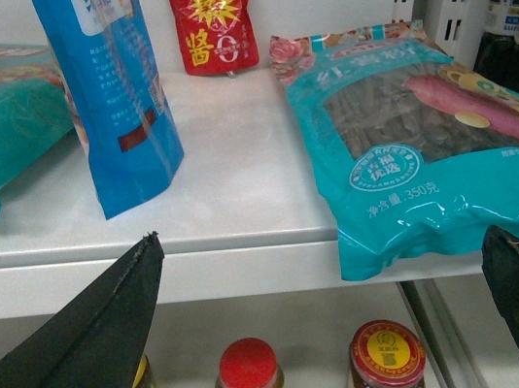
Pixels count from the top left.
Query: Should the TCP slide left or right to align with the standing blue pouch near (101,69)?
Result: left
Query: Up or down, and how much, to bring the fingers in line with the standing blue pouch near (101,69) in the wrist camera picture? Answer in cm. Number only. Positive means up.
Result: 1.0
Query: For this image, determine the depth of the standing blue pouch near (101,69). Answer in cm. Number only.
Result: 20.7
